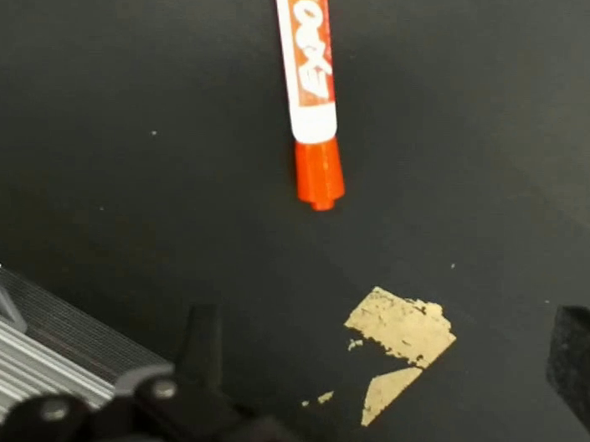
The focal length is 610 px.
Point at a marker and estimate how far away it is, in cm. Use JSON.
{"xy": [311, 80], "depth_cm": 22.9}
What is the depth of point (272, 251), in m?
0.27
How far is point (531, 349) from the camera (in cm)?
30.2
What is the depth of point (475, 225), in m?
0.27
